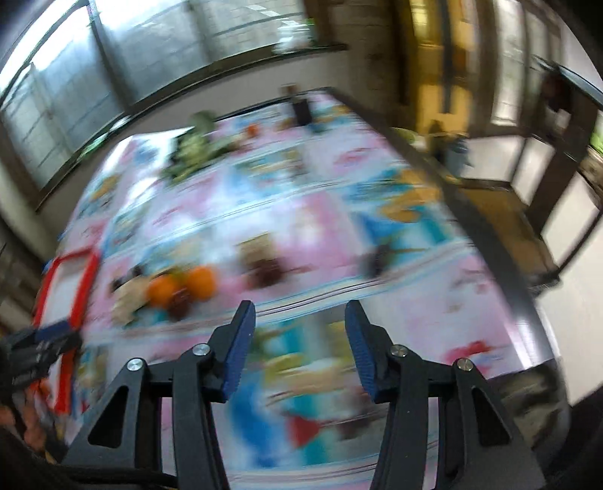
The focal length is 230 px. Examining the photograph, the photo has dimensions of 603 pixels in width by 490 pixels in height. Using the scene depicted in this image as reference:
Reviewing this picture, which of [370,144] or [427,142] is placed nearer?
[370,144]

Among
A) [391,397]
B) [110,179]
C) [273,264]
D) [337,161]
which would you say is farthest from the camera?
[110,179]

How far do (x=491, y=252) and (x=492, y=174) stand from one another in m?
1.767

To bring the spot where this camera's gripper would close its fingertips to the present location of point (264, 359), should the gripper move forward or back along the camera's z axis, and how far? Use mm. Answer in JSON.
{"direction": "forward", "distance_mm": 42}

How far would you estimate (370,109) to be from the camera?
127.7cm

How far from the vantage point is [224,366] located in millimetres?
69

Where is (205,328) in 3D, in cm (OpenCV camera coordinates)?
(-8.9, 7.6, 19.9)

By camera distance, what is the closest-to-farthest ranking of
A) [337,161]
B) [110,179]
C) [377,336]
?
[377,336]
[337,161]
[110,179]

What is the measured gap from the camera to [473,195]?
56.2cm

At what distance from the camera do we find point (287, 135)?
411mm

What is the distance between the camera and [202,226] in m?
0.291

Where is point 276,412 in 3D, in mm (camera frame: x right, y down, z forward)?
(-17, 123, 142)

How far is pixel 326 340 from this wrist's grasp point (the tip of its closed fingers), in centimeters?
5.8

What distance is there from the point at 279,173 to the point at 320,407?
0.295 metres

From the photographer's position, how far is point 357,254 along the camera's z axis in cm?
21.3

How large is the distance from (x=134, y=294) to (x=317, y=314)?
0.200 m

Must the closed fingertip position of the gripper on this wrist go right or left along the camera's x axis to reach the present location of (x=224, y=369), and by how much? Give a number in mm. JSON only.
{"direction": "left", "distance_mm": 26}

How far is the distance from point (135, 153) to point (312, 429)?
705 millimetres

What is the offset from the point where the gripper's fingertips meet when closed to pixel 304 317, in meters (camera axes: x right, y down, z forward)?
(0.004, 0.021, 0.058)

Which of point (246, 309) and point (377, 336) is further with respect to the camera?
point (246, 309)

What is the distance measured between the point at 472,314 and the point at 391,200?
14.8cm

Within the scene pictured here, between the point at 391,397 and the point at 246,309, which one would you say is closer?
the point at 391,397

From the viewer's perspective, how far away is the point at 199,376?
0.201 ft

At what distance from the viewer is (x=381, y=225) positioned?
0.741ft

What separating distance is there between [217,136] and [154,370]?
22.10 inches

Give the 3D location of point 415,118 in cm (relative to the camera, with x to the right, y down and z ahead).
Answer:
(68.1, -76.0, 107.2)

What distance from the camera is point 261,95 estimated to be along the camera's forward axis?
1102 mm
